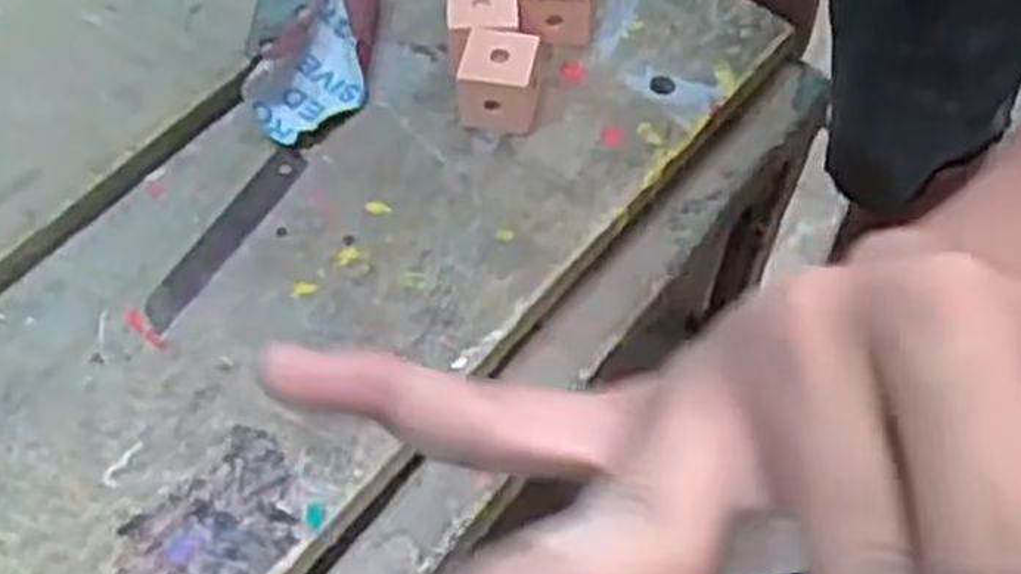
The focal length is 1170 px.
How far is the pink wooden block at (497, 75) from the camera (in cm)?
50.8
